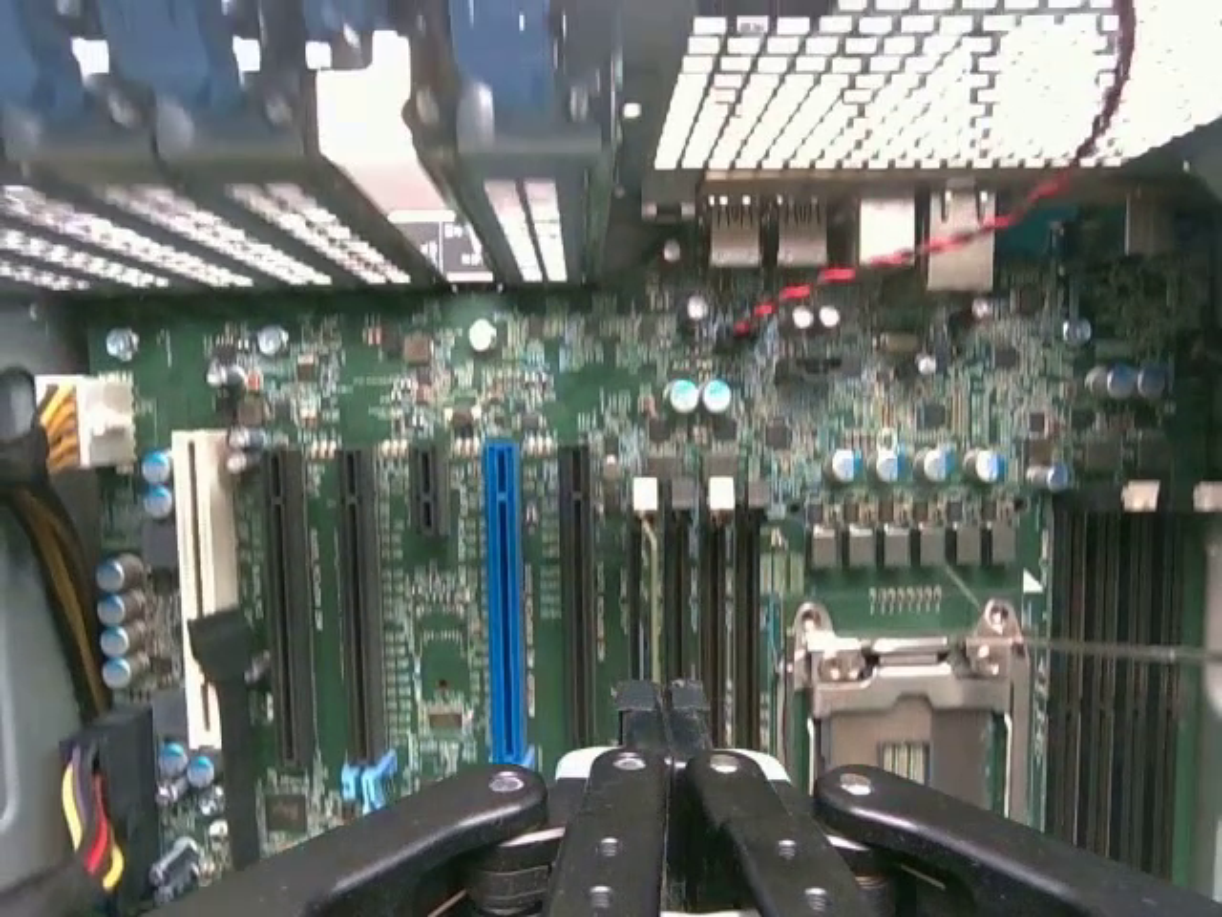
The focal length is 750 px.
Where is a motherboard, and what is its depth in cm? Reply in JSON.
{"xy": [478, 507], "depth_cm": 21.7}
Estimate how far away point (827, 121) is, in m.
0.150
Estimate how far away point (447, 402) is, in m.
0.215
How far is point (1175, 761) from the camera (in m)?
0.227
